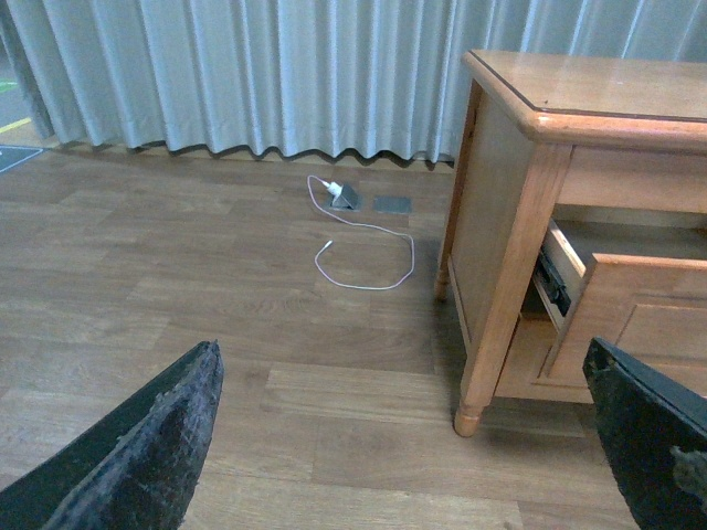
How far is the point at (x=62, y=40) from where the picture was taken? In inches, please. Estimated at 59.1 in.
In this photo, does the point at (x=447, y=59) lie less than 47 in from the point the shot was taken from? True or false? false
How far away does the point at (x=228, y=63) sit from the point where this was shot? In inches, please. It's roughly 60.6 in from the lens.
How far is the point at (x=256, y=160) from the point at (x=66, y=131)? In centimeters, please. Somewhere around 76.7 cm.
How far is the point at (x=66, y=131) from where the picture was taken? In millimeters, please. About 1729 mm.
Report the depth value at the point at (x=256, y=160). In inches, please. 67.7 in from the camera.
